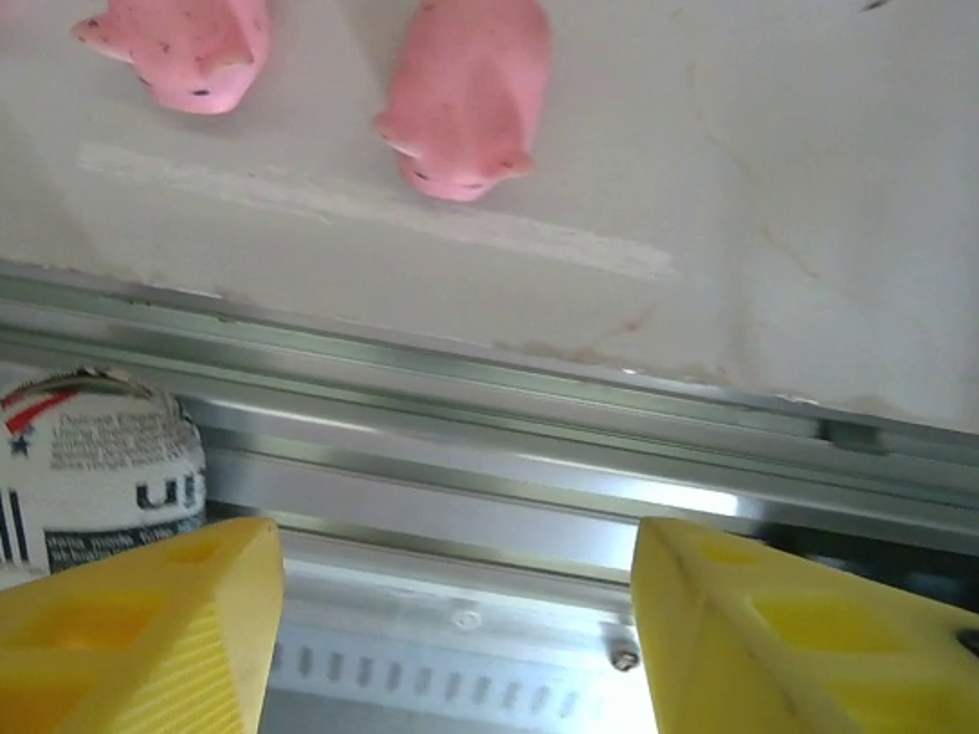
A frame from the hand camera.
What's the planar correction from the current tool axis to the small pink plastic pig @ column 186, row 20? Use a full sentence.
To line the gripper up with the small pink plastic pig @ column 186, row 20 in its own frame, it should move 5.1 cm to the left and 6.0 cm up.
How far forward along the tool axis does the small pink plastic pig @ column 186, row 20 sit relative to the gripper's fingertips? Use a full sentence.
The approach-axis offset between the TCP and the small pink plastic pig @ column 186, row 20 is 7.2 cm.
